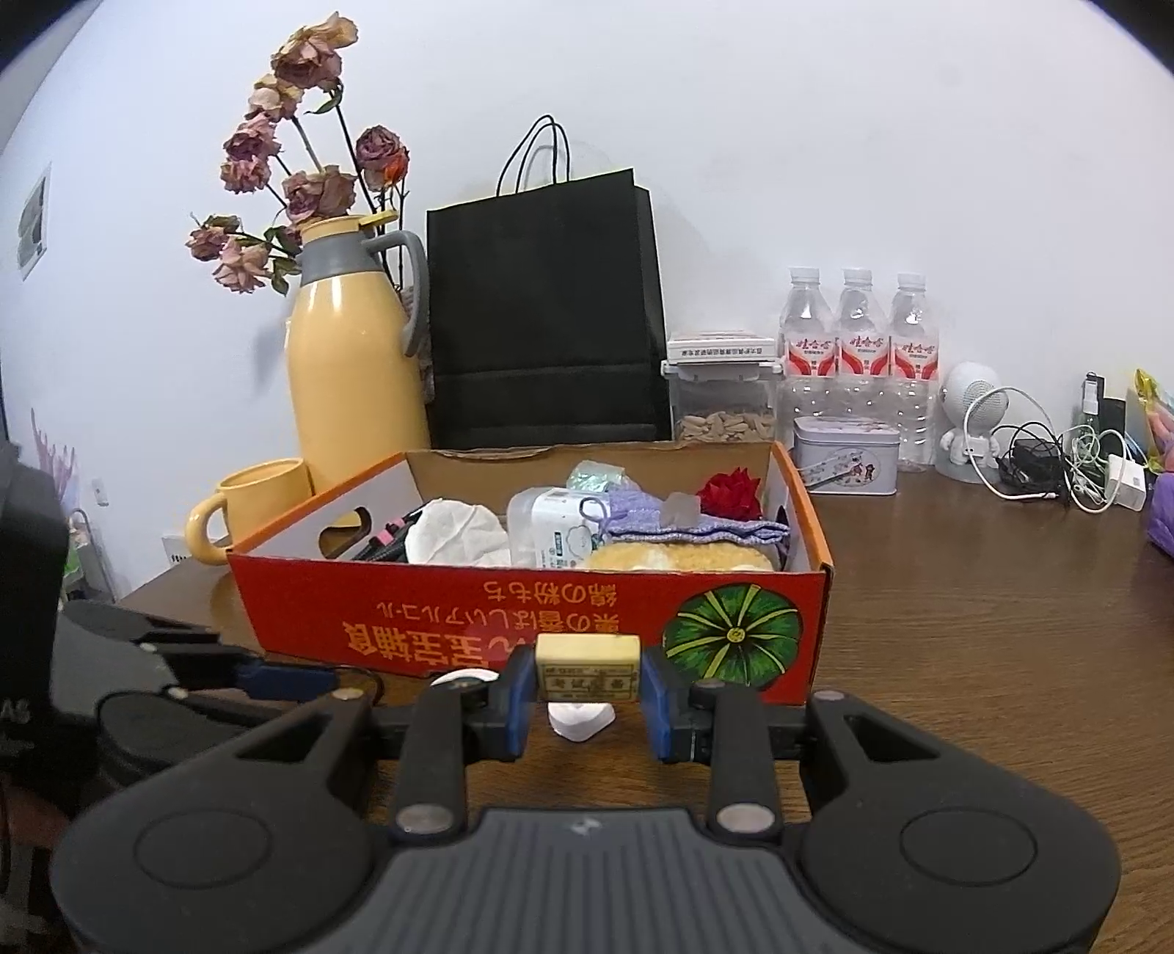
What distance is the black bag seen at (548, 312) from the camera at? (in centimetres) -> 53.7
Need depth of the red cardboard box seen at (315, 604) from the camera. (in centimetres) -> 27.0
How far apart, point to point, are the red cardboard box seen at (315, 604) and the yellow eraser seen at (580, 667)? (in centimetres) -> 20.4
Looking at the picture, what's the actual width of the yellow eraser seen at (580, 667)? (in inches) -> 0.7
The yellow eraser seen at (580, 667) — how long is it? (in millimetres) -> 24
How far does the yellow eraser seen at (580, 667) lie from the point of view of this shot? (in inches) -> 5.1
